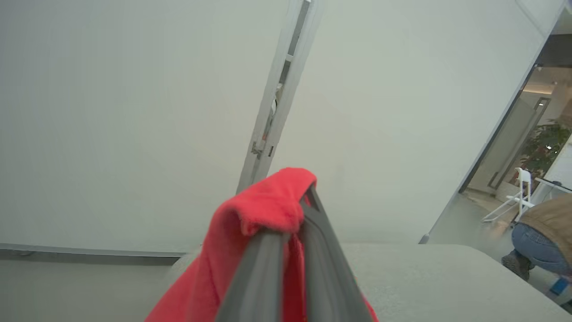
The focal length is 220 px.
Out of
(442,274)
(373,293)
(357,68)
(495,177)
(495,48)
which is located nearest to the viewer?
(373,293)

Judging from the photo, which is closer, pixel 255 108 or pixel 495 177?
pixel 255 108

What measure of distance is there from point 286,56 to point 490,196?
4241 millimetres

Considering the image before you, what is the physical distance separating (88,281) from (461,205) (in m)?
3.60

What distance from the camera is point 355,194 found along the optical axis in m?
0.84

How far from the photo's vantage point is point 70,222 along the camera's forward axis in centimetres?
57.3

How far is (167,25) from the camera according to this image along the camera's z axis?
468 millimetres

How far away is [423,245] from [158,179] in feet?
2.50

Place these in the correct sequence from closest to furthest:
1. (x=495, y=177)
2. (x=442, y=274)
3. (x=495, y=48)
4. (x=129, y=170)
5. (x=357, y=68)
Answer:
(x=442, y=274) → (x=129, y=170) → (x=357, y=68) → (x=495, y=48) → (x=495, y=177)

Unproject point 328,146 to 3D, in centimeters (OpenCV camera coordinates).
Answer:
(13.9, -4.3, 71.6)

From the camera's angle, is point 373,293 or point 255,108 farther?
point 255,108

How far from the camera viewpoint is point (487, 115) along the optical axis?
0.86 m

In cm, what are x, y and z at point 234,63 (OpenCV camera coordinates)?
(-12.7, -23.9, 54.2)

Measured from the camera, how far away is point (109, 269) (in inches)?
23.78

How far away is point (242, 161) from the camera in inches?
25.91

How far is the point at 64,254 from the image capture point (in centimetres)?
59.3

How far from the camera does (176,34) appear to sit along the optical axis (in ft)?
1.58

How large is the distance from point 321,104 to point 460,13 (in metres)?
0.51

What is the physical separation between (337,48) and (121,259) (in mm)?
881

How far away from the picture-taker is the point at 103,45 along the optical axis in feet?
1.47

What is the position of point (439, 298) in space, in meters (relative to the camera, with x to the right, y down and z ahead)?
(0.303, 0.273, 0.418)

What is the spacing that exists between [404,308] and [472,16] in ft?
2.80

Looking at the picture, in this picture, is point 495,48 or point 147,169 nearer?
point 147,169
